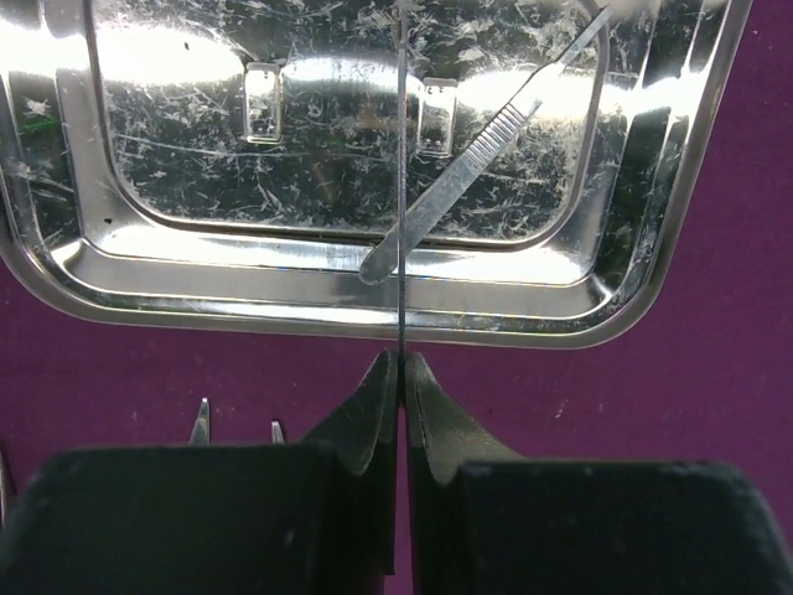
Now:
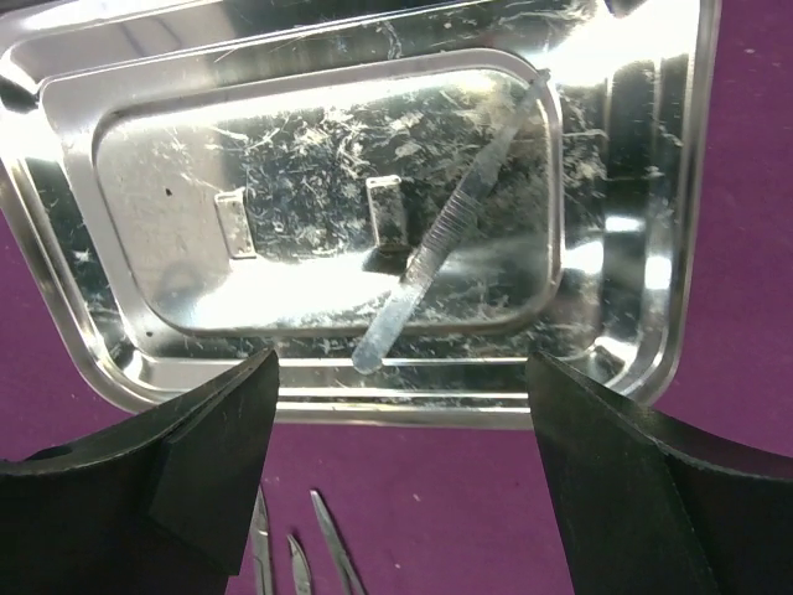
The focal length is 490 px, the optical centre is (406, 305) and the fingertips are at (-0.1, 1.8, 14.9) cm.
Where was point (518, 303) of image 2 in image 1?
[535, 225]
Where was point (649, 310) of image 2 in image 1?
[642, 243]
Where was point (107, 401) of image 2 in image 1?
[31, 299]
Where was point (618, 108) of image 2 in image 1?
[655, 57]
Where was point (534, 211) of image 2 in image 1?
[569, 138]
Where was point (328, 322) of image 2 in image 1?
[343, 226]
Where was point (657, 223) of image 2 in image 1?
[665, 165]
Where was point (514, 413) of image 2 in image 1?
[512, 334]
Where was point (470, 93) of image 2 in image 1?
[541, 12]
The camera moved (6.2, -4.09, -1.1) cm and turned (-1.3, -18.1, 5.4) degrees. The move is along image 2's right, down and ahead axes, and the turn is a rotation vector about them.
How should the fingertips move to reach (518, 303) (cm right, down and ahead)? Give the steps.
In image 1: (535, 225)
Lens distortion: small
With the camera's turn undone = (535, 225) rotated by (1.3, 18.1, -5.4) degrees = (713, 179)
Disparity in x = 713 − 518 = 195 px
Pixels from centre = 713 − 406 = 307 px
Depth = (focal length × move right − pixels from centre × move ahead) ÷ disparity = (490 × 6.2 − 307 × (-1.1)) ÷ 195 = (3038 − (-337.7)) ÷ 195 = 3375.7 ÷ 195 = 17.3 cm
Right of the camera = (x − centre x) × depth ÷ focal length = (518 − 406) × 17.3 ÷ 490 = 4.0 cm
Down from the camera = (y − centre y) × depth ÷ focal length = (303 − 305) × 17.3 ÷ 490 = -0.1 cm
From the fingertips = (right, down, depth) − fingertips = (4.0, -0.1, 17.3) − (-0.1, 1.8, 14.9) = (4.1, -1.9, 2.4) cm
Would closing now pinch that exact spot? no
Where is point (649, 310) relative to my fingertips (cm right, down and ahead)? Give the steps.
In image 1: (642, 243)
Lens distortion: small
With the camera's turn undone = (642, 243) rotated by (1.3, 18.1, -5.4) degrees = (867, 179)
Disparity in x = 867 − 649 = 218 px
Pixels from centre = 867 − 406 = 461 px
Depth = (focal length × move right − pixels from centre × move ahead) ÷ disparity = (490 × 6.2 − 461 × (-1.1)) ÷ 218 = (3038 − (-507.1)) ÷ 218 = 3545.1 ÷ 218 = 16.3 cm
Right of the camera = (x − centre x) × depth ÷ focal length = (649 − 406) × 16.3 ÷ 490 = 8.1 cm
Down from the camera = (y − centre y) × depth ÷ focal length = (310 − 305) × 16.3 ÷ 490 = 0.2 cm
From the fingertips = (right, down, depth) − fingertips = (8.1, 0.2, 16.3) − (-0.1, 1.8, 14.9) = (8.2, -1.6, 1.4) cm
Would closing now pinch that exact spot? no
